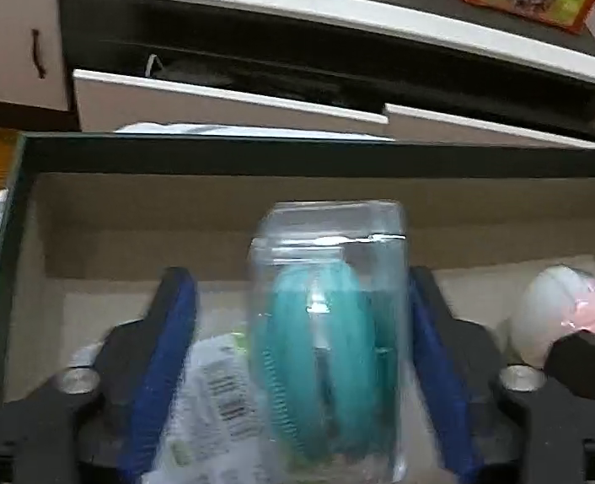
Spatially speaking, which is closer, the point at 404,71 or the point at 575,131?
the point at 404,71

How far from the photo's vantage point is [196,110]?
3.048 ft

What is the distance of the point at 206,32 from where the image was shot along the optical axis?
85.7cm

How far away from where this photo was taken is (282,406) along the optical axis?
4.02 inches

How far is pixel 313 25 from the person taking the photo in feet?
2.768

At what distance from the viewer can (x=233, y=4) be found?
2.629 feet

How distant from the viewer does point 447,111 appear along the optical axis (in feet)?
3.225

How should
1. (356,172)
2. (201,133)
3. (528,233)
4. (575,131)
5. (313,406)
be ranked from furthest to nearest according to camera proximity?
(575,131)
(528,233)
(356,172)
(201,133)
(313,406)

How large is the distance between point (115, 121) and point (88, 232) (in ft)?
2.788

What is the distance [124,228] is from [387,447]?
0.124 meters

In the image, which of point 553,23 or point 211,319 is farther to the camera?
point 553,23

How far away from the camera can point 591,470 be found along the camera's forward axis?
0.230 ft

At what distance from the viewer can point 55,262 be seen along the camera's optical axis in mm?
180

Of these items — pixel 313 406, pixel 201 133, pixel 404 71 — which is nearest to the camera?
pixel 313 406

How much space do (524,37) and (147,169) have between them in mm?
1013

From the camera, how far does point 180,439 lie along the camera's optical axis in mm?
133

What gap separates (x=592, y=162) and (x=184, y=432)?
0.200 metres

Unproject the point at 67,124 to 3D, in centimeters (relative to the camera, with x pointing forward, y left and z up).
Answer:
(105.4, 51.2, 24.6)

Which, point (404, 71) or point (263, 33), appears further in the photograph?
point (404, 71)

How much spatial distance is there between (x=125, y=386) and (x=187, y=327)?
1.16 inches

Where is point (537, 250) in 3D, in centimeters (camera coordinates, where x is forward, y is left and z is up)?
(23.3, -11.5, -0.7)

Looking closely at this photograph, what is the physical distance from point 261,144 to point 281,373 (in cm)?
9.0

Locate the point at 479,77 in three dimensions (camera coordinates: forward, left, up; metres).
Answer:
(0.954, -0.365, 0.318)
